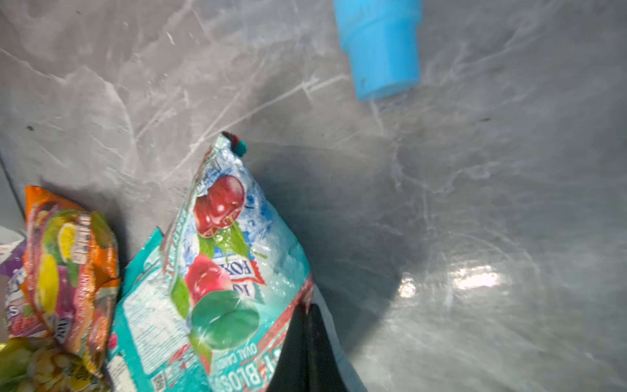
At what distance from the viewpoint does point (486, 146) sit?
0.093 metres

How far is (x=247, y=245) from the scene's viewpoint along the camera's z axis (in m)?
0.093

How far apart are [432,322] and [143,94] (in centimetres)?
23.5

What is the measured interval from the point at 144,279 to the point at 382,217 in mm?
190

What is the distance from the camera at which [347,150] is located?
0.115 metres

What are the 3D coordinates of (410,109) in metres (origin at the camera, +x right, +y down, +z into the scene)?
(0.048, -0.035, 0.101)

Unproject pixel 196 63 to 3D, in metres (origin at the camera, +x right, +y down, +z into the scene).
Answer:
(-0.071, -0.077, 0.142)

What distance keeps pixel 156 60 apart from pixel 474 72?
19.0 centimetres

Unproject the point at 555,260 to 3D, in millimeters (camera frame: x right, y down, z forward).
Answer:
(104, 28, 92)

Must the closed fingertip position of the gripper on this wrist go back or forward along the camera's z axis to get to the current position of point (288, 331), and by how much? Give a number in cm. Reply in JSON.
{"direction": "back", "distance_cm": 1.7}

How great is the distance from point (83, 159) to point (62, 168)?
0.137 feet

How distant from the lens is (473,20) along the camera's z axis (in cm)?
8.8

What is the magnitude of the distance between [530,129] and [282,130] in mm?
111

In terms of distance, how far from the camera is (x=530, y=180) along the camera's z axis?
0.296 ft

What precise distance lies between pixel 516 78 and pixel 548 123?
2.0 centimetres

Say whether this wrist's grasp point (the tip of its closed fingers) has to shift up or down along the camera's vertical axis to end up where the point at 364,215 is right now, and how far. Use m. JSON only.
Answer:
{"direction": "up", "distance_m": 0.038}

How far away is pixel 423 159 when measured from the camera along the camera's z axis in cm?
10.3

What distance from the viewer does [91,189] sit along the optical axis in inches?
8.29

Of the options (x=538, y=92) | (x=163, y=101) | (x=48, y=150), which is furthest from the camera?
(x=48, y=150)

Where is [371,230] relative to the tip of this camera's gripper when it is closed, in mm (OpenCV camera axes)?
(36, -30, 23)

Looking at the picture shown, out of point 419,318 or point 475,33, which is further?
point 419,318

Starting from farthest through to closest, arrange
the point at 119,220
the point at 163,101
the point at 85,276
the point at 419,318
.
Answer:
1. the point at 119,220
2. the point at 85,276
3. the point at 163,101
4. the point at 419,318

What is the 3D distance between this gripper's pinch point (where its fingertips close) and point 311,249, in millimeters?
42

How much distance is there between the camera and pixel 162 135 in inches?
6.44

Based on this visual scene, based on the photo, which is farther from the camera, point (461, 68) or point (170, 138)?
point (170, 138)

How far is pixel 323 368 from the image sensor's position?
0.201ft

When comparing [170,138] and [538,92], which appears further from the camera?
[170,138]
